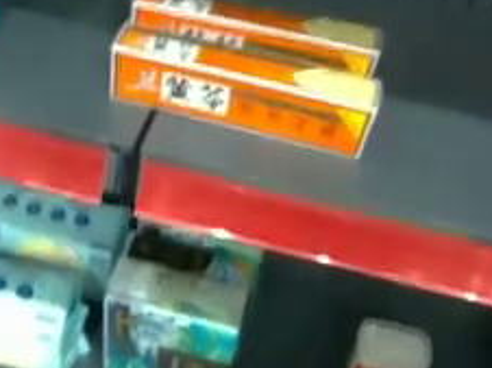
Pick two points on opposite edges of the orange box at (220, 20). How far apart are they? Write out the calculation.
True size ≈ 18.4 cm
Edge pixels: (134, 2), (379, 53)
Size in pixels = √((379 - 134)² + (53 - 2)²) = 250 px
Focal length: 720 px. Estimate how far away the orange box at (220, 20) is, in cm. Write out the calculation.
Depth = focal length × true size / size in pixels = 720 × 18.4 / 250 = 53.0 cm
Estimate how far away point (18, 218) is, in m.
0.83
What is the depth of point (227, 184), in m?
0.48
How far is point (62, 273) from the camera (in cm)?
79.5
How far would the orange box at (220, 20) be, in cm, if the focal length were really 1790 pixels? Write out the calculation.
Depth = focal length × true size / size in pixels = 1790 × 18.4 / 250 = 131.7 cm
